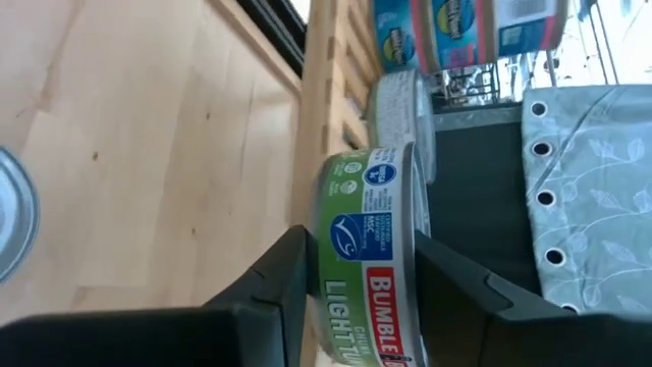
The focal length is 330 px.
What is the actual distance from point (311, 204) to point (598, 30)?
4470 millimetres

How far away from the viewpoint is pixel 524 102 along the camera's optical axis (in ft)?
3.669

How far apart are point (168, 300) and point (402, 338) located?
230 mm

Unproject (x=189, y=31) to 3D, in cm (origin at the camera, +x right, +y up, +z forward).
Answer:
(-12.8, 14.2, 30.1)

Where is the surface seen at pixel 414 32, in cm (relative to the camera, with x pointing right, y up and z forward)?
(6.2, 11.1, 23.7)

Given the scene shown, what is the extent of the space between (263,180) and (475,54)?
25.8 cm

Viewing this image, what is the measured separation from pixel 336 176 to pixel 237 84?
295 mm

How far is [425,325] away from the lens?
0.085 m

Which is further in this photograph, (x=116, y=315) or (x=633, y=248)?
(x=633, y=248)

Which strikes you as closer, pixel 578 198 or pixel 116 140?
pixel 116 140

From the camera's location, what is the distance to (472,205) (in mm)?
1127

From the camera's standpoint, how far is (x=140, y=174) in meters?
0.246

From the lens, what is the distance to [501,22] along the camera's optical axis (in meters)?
0.219

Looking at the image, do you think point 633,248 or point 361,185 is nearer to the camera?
point 361,185

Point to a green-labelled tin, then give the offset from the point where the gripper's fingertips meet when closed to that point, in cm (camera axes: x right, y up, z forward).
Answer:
(372, 254), offset (0.2, -0.1, -1.7)

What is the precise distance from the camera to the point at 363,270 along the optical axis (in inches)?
3.64

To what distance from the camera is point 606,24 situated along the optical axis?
323.8 cm

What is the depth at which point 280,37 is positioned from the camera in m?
0.415
